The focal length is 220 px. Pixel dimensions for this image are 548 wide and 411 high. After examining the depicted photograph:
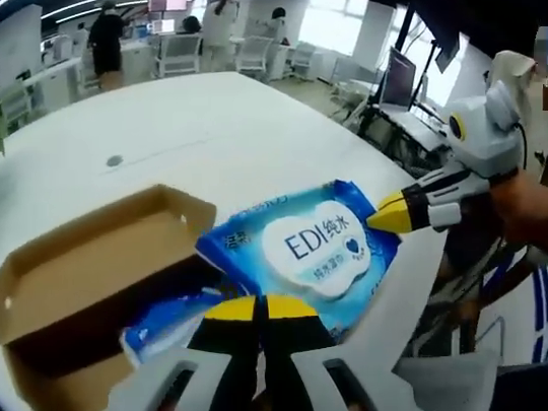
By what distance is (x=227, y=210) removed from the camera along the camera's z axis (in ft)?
1.101

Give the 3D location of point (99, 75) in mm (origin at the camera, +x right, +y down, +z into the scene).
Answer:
(-1982, -1496, 1491)

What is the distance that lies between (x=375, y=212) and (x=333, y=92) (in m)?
2.536

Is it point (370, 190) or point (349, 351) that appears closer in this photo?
point (349, 351)

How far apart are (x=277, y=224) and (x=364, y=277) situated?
0.088 metres

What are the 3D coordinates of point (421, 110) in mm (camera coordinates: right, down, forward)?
(1162, -723, 1248)

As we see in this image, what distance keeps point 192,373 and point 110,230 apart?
27.9 centimetres

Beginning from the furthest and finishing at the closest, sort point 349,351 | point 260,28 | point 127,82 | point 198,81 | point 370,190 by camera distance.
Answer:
1. point 260,28
2. point 127,82
3. point 198,81
4. point 370,190
5. point 349,351

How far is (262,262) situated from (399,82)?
0.889m

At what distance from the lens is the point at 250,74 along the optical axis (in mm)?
2497

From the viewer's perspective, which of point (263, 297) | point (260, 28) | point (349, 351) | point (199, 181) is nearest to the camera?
point (349, 351)

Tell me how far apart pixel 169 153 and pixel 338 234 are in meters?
0.381

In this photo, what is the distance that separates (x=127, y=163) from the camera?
1.163 ft

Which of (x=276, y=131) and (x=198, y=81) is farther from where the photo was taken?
(x=198, y=81)

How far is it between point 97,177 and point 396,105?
1003mm

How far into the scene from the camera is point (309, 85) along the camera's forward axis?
383.3 centimetres

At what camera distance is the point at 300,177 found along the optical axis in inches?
17.14

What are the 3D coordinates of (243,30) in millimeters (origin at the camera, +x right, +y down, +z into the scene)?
(-485, -3015, 2764)

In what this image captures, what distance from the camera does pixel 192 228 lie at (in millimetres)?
221

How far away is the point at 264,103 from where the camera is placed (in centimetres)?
69.4

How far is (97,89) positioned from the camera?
66.24 inches

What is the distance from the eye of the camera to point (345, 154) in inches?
21.78

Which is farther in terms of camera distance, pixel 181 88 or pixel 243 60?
pixel 243 60
